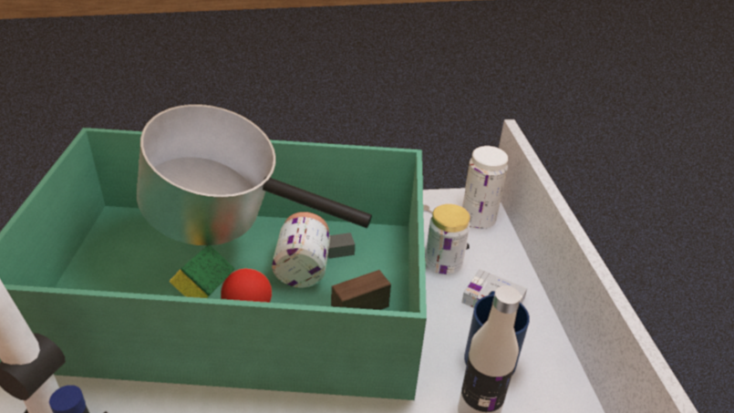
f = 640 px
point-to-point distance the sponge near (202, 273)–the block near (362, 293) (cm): 24.4
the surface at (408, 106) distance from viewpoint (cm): 290.6
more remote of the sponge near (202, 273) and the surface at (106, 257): surface at (106, 257)
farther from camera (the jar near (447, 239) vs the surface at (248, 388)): jar near (447, 239)
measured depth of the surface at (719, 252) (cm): 217.7
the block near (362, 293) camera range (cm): 100.1
